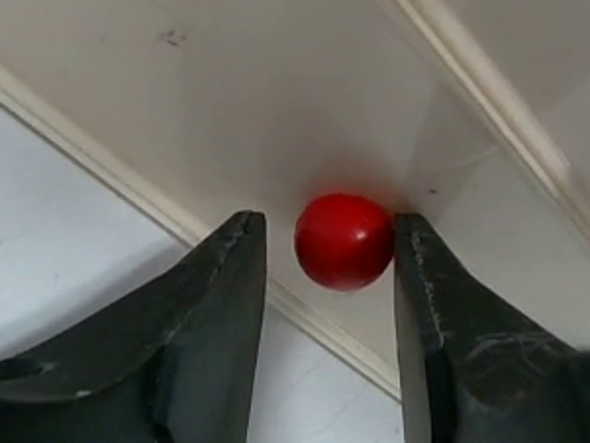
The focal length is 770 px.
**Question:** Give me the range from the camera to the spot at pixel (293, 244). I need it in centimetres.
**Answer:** Approximately 16.6 cm.

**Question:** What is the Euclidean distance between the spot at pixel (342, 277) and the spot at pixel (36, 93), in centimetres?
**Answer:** Approximately 6.8 cm.

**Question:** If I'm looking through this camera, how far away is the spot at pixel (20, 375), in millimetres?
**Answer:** Approximately 74 mm.

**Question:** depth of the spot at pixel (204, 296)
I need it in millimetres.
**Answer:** Approximately 102 mm.

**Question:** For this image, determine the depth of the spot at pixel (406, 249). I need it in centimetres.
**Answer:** Approximately 12.1 cm.

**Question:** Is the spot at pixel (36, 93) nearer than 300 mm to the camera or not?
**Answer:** Yep.

